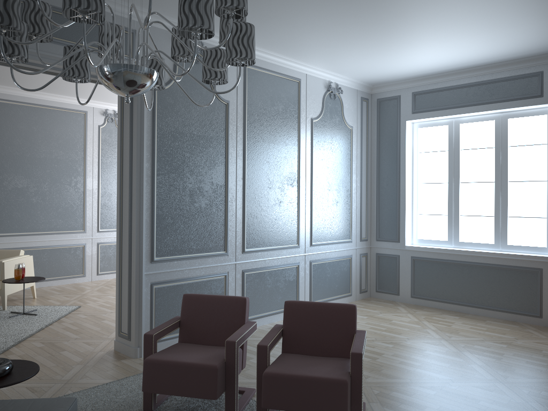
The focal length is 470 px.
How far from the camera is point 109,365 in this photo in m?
3.59

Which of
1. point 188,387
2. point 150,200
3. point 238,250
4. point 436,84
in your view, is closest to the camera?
point 188,387

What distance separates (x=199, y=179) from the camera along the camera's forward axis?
419cm

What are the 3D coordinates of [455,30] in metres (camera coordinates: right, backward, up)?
(1.58, -4.13, 1.45)

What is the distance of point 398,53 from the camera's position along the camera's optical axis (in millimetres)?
4786

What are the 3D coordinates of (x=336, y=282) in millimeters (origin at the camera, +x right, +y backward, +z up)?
(745, -5667, -1016)

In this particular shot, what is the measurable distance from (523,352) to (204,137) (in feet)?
10.7

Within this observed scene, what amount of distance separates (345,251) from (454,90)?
7.43 ft

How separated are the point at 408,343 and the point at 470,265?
5.27ft

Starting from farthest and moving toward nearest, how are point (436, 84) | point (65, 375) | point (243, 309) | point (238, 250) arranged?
point (436, 84) > point (238, 250) > point (65, 375) > point (243, 309)

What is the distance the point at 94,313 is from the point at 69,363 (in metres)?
1.61

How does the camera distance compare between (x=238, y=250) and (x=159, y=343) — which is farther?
(x=238, y=250)

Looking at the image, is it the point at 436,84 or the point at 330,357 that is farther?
the point at 436,84

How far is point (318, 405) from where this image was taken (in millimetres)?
2387

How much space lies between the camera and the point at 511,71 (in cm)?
504

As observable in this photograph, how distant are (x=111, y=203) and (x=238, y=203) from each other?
12.1 feet

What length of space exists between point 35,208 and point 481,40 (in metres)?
5.95

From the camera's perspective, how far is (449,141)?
223 inches

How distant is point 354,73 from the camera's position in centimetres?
554

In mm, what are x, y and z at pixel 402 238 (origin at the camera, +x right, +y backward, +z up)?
(1600, -5898, -519)

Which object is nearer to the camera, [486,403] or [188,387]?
[188,387]

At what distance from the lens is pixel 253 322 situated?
307 centimetres

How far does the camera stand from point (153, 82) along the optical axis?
183cm
